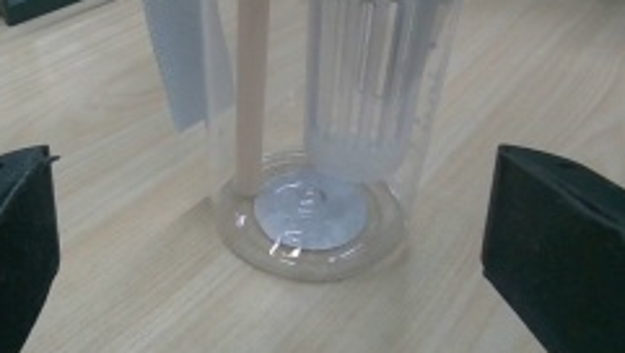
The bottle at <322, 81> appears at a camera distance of 15 cm.
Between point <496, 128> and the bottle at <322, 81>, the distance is 14 cm.
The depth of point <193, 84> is 18 cm.
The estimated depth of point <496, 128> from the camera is 27 cm.
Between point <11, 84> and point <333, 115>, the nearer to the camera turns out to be point <333, 115>.
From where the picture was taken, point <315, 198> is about 17 cm away.
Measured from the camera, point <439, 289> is 19 cm away.
